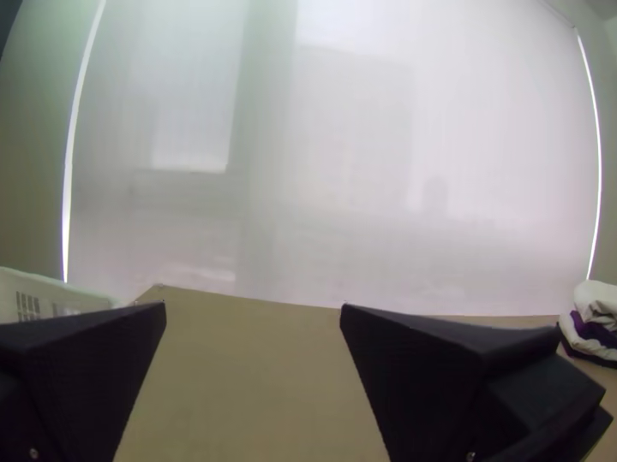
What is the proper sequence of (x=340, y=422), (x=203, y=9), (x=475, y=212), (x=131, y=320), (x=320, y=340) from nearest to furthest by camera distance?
(x=131, y=320), (x=340, y=422), (x=320, y=340), (x=203, y=9), (x=475, y=212)

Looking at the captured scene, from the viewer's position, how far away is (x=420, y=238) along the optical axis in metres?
0.700

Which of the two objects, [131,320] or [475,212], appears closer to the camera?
[131,320]

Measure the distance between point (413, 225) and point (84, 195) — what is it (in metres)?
0.847

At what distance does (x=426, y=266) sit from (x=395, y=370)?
695 millimetres

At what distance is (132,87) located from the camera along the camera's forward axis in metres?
0.580

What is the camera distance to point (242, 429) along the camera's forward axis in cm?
20.9

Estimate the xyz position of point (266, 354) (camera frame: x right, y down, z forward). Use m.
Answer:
(-0.046, 0.149, 0.331)

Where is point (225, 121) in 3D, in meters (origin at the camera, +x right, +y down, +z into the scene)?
(-0.179, -0.251, 0.617)

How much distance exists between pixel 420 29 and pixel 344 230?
1.943 ft

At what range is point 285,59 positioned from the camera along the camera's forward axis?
0.609m

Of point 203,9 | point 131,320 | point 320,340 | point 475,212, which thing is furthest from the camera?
point 475,212

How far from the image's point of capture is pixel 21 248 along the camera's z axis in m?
0.608

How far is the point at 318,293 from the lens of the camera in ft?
2.282

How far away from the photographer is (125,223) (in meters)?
0.630

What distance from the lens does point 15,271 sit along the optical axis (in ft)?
1.207

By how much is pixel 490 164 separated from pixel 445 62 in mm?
298

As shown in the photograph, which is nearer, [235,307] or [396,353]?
[396,353]

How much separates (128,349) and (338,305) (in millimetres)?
663

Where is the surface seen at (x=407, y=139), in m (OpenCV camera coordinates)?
(0.245, -0.216, 0.664)

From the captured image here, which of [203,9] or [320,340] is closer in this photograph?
[320,340]

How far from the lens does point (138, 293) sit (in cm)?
65.6

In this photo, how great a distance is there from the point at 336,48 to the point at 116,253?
756 millimetres
